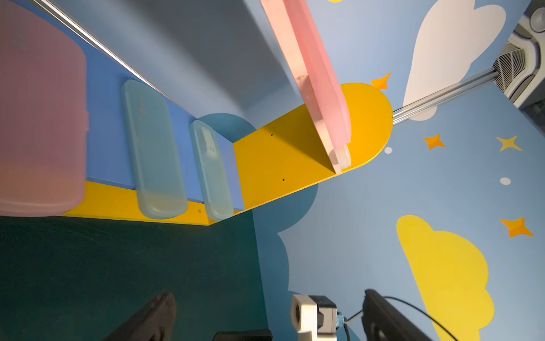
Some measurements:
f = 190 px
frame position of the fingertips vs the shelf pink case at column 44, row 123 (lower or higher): lower
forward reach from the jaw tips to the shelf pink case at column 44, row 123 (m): 0.133
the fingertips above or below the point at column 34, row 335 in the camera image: above
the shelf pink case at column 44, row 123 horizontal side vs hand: left
